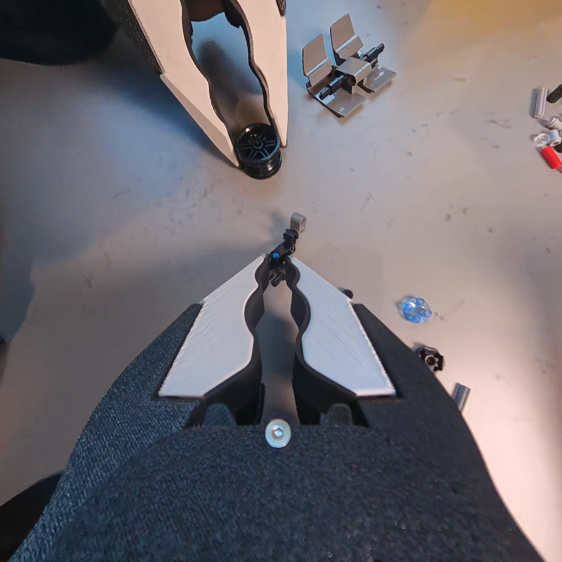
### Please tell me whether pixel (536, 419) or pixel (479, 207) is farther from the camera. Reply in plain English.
Probably pixel (479, 207).

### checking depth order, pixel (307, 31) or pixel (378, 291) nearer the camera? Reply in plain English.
Pixel (378, 291) is nearer the lens.

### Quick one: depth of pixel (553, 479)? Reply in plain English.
Its depth is about 126 mm.

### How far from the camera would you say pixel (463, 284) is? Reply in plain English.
150 mm, roughly.

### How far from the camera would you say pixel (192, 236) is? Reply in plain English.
I'd say 171 mm.

